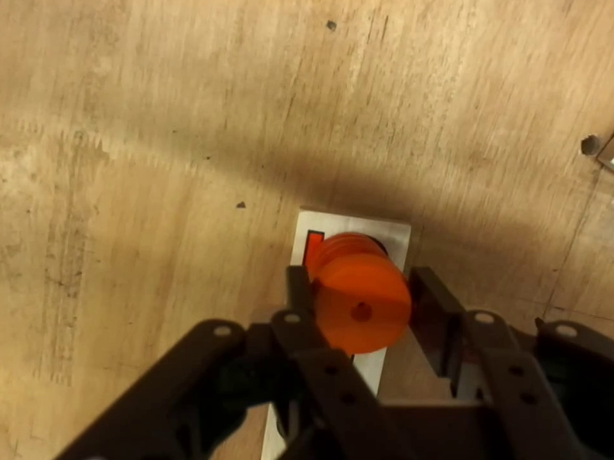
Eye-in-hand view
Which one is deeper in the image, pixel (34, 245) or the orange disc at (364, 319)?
My answer is pixel (34, 245).

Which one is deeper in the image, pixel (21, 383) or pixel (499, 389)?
My answer is pixel (21, 383).

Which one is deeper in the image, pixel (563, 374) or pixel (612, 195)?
My answer is pixel (612, 195).

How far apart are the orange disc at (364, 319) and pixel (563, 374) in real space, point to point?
The distance is about 0.062 m.

